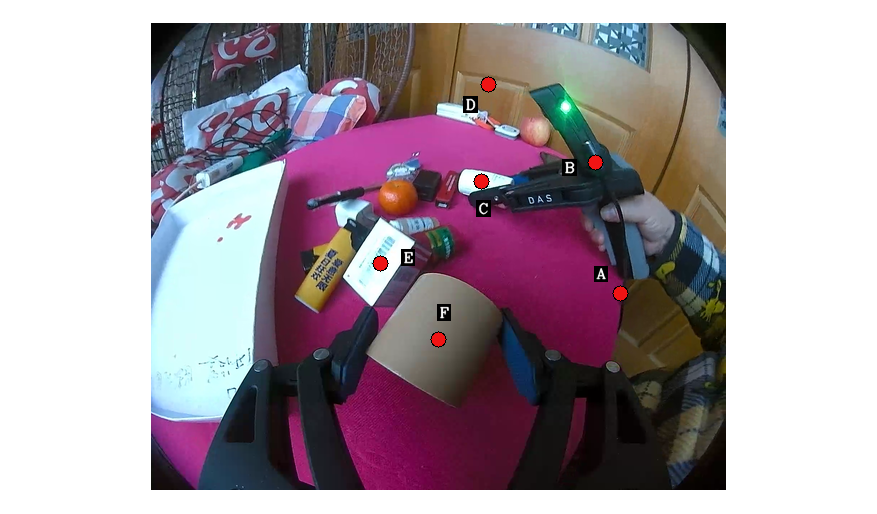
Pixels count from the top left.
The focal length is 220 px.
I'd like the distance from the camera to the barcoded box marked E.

133mm

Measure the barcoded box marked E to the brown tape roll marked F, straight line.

69mm

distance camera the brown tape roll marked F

80mm

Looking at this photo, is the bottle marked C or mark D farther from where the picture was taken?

Mark D

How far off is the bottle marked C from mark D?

535mm

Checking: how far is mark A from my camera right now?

186mm

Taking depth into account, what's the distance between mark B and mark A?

157mm

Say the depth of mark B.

128mm

